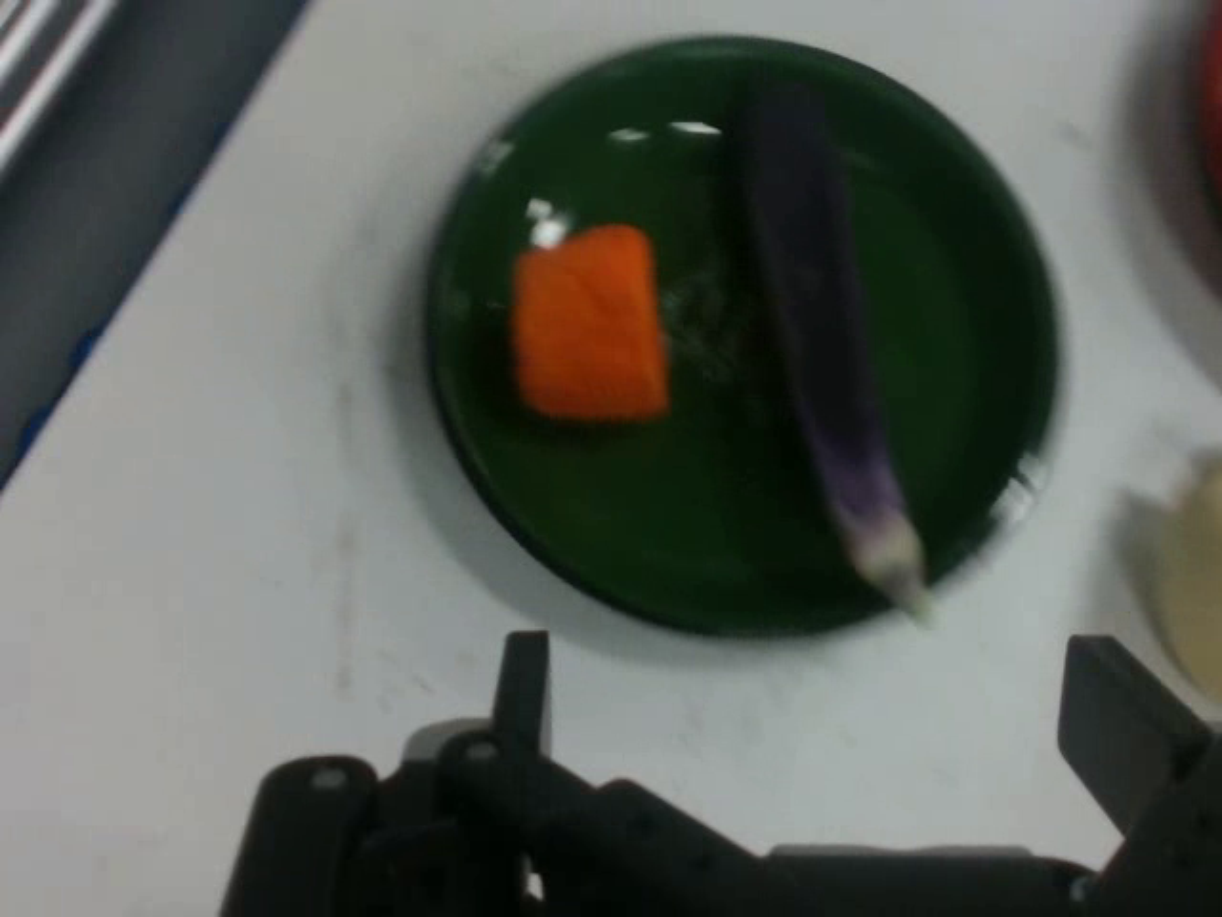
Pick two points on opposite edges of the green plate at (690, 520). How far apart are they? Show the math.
Physical size ≈ 20.9 cm
Opposite edges: (428, 336), (1054, 336)
Size in pixels = 1054 − 428 = 626 px
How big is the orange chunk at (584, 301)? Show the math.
Physical size ≈ 6.1 cm
Opposite edges: (578, 236), (596, 420)
Size in pixels = √((596 − 578)² + (420 − 236)²) = 185 px
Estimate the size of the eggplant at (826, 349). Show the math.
Physical size ≈ 17.5 cm
Opposite edges: (773, 87), (875, 587)
Size in pixels = √((875 − 773)² + (587 − 87)²) = 510 px
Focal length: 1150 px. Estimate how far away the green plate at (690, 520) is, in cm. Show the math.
Depth = focal length × physical size ÷ size in pixels = 1150 × 20.9 ÷ 626 = 38.4 cm
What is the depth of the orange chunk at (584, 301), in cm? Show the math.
Depth = focal length × physical size ÷ size in pixels = 1150 × 6.1 ÷ 185 = 37.9 cm
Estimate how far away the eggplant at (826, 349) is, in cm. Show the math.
Depth = focal length × physical size ÷ size in pixels = 1150 × 17.5 ÷ 510 = 39.5 cm
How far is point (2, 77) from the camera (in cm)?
43.2
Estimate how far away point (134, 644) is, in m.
0.377
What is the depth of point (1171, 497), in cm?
39.9
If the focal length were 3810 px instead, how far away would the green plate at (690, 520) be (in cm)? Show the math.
Depth = focal length × physical size ÷ size in pixels = 3810 × 20.9 ÷ 626 = 127.2 cm
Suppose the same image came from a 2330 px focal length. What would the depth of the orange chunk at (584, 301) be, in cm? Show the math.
Depth = focal length × physical size ÷ size in pixels = 2330 × 6.1 ÷ 185 = 76.8 cm
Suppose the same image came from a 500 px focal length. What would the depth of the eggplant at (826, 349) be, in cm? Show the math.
Depth = focal length × physical size ÷ size in pixels = 500 × 17.5 ÷ 510 = 17.2 cm
